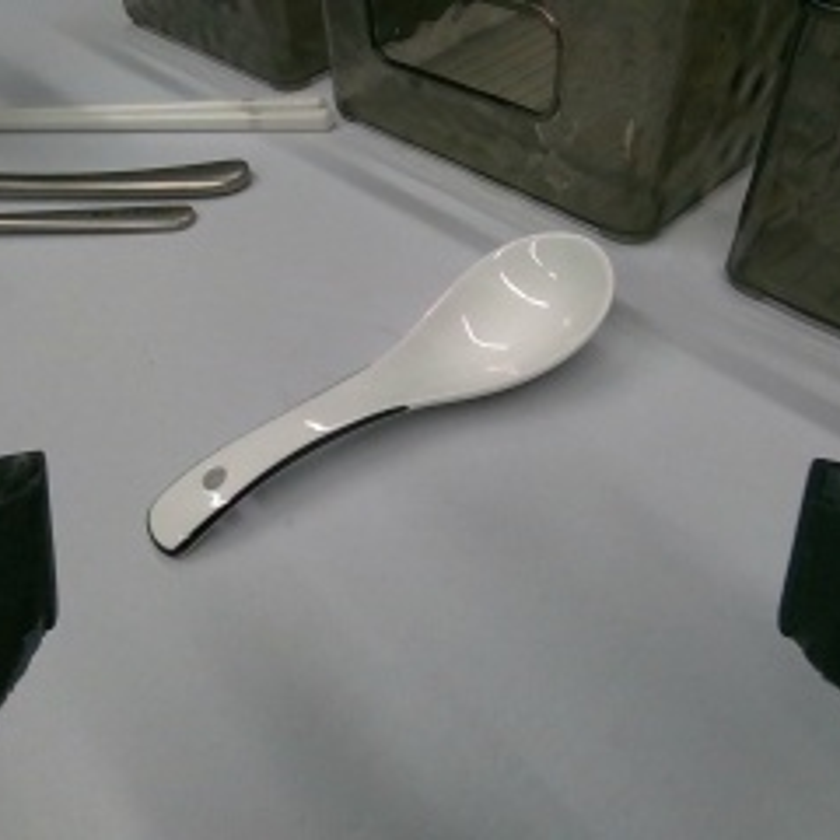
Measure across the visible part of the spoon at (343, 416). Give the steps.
Actual span ≈ 13.2 cm
Endpoints: (153, 531), (606, 259)
Span in pixels = √((606 - 153)² + (531 - 259)²) = 528 px
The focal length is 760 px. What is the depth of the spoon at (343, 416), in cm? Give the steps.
Depth = focal length × actual span / span in pixels = 760 × 13.2 / 528 = 19.0 cm
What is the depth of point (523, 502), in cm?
17.6
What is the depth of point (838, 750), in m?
0.13
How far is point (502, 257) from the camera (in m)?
0.21
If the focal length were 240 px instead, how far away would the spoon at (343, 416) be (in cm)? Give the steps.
Depth = focal length × actual span / span in pixels = 240 × 13.2 / 528 = 6.0 cm
